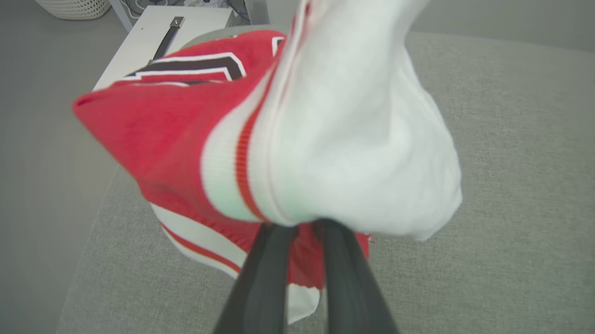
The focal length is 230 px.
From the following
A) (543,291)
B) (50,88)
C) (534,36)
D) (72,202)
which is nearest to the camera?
(543,291)

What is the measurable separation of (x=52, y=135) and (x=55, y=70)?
0.984 ft

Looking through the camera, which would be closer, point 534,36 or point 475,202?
point 475,202

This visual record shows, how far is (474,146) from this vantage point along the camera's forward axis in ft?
0.643

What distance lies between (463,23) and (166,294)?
632 mm

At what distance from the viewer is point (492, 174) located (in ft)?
0.608

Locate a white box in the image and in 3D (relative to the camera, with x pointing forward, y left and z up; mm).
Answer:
(153, 46), at (564, 362, 287)

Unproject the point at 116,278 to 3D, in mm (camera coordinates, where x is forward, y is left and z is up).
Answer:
(183, 150, -100)

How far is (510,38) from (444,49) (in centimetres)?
34.6

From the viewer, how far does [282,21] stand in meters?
0.532

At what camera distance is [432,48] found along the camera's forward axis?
25.4cm

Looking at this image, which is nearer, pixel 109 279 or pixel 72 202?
pixel 109 279

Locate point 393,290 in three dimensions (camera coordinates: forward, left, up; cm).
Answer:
(15.9, -6.9, -9.4)

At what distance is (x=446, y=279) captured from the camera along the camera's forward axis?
159mm

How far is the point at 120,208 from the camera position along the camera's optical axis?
21.0 cm

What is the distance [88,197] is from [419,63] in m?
0.818

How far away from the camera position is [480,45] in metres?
0.255

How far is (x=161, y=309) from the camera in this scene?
0.168 metres
